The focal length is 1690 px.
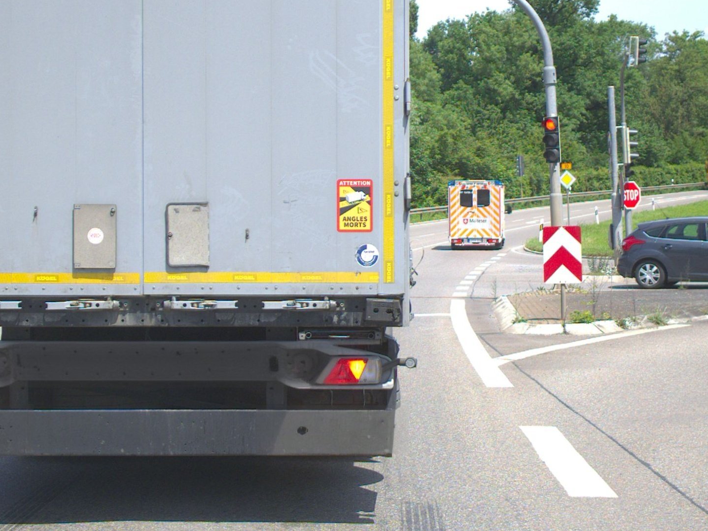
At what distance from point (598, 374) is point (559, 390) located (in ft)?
5.33

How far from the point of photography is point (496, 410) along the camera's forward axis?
1339cm

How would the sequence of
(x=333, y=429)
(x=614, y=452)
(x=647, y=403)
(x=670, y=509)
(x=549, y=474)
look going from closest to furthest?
(x=333, y=429), (x=670, y=509), (x=549, y=474), (x=614, y=452), (x=647, y=403)

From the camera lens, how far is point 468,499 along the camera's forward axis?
9088 mm

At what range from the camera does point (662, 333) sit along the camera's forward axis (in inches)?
859

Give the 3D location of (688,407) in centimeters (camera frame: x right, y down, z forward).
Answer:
(270, 114, 1371)

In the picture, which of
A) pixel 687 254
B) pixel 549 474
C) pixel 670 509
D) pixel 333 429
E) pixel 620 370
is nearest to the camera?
pixel 333 429

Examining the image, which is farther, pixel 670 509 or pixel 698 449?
pixel 698 449

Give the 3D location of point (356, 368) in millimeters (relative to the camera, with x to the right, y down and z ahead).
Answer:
(12, 493, 8156)

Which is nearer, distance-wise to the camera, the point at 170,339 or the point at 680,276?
the point at 170,339

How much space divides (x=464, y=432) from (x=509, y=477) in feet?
7.55

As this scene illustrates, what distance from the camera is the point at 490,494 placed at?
9.35m

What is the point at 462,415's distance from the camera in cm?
1324

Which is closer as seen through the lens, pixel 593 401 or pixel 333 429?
pixel 333 429

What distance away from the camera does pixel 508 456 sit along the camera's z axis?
35.6ft

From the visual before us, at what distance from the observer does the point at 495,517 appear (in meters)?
8.64

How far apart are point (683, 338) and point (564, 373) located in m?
4.70

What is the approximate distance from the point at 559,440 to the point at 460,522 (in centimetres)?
327

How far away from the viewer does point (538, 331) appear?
860 inches

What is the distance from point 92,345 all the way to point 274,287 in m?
2.35

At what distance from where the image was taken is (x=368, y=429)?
319 inches

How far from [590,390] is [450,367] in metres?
2.41

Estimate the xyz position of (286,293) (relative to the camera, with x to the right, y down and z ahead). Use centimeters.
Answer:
(-32, 13, 810)
